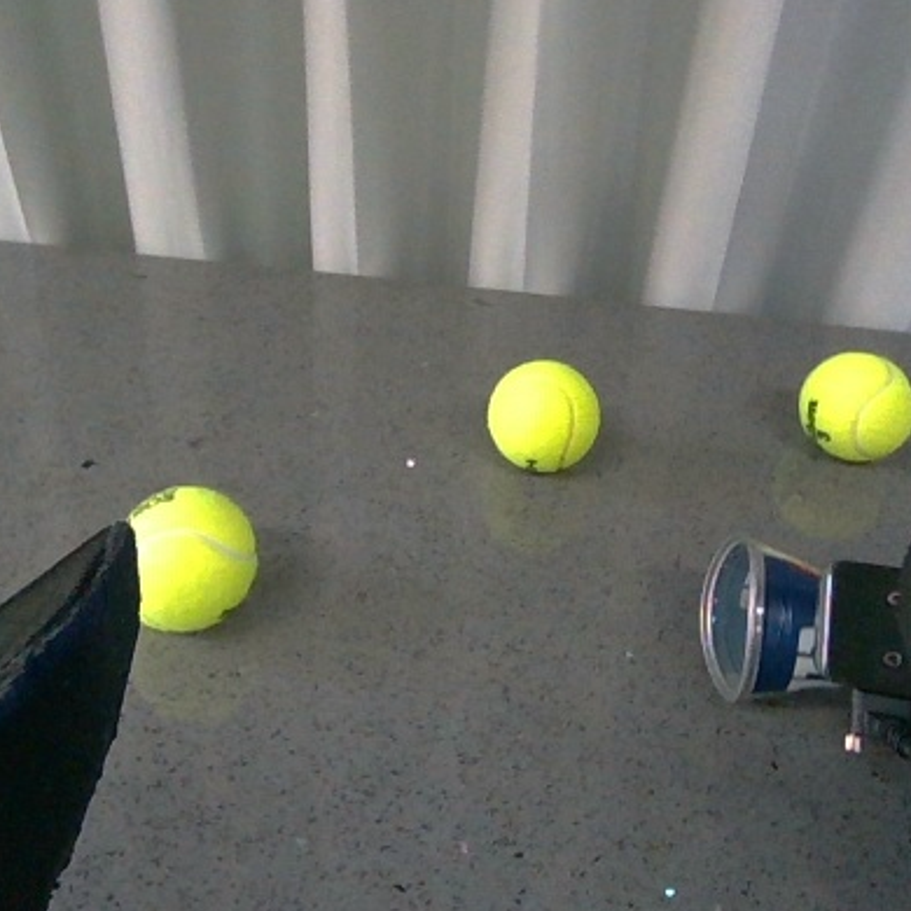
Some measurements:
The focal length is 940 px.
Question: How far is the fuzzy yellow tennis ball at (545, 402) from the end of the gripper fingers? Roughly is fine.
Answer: Distance is 17 inches.

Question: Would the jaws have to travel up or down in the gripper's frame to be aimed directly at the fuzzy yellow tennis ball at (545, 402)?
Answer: The gripper should go down.

